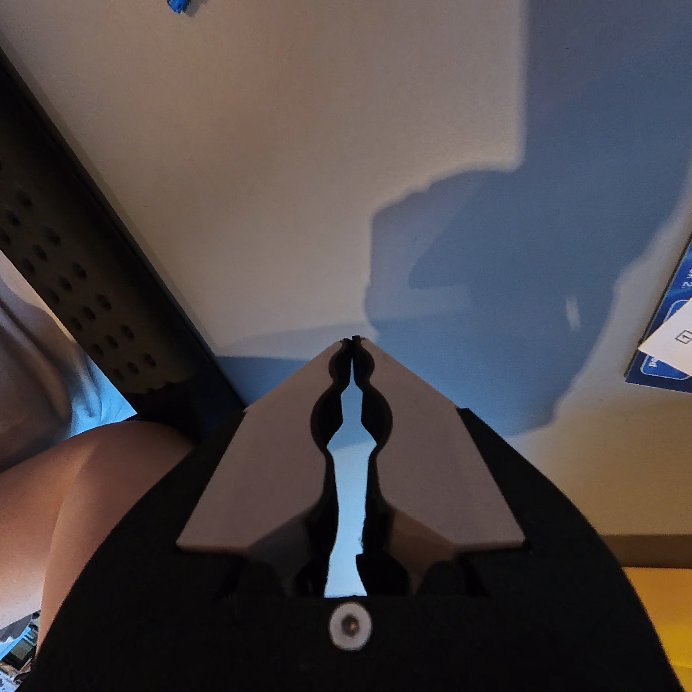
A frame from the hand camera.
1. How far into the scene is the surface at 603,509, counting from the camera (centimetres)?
18.2
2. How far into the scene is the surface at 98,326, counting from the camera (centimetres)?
24.5
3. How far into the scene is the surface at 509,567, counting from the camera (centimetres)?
5.7
